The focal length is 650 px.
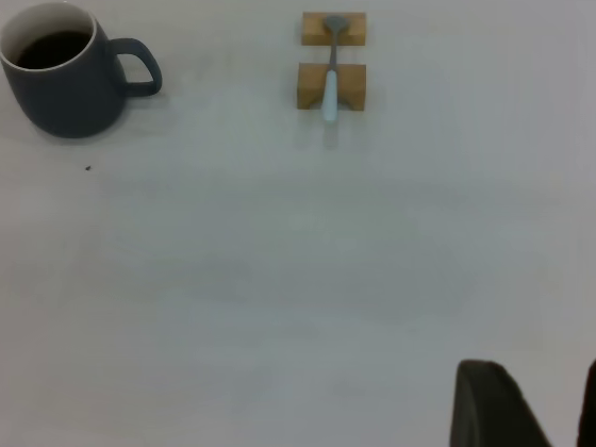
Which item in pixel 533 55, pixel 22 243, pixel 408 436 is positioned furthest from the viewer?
pixel 533 55

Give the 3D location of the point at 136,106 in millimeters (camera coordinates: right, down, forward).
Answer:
(-146, -106, 588)

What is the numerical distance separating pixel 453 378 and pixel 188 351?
0.633 feet

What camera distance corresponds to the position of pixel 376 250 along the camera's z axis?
1.691 ft

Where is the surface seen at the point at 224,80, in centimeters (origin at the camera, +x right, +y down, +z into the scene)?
(-6.9, -13.3, 60.2)

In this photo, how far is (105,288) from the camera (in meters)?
0.50

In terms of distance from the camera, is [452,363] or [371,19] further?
[371,19]

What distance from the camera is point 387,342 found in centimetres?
47.9

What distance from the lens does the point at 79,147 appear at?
56.8 centimetres

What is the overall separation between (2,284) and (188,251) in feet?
0.48

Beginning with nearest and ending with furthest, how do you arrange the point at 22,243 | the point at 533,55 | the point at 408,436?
the point at 408,436 → the point at 22,243 → the point at 533,55

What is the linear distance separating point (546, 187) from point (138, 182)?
340 mm

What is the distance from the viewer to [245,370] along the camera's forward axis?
47.1 cm

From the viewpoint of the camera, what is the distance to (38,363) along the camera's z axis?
1.560 ft

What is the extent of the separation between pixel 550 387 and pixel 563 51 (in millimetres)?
320

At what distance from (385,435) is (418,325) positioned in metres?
0.09

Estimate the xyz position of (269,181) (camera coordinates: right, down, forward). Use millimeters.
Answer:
(-24, -36, 548)

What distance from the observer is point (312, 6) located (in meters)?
0.65

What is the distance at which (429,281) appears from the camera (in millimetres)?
502

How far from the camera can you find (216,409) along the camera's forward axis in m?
0.46

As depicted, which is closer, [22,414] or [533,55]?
[22,414]

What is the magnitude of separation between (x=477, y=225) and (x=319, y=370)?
0.575 ft

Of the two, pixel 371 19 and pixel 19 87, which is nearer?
pixel 19 87
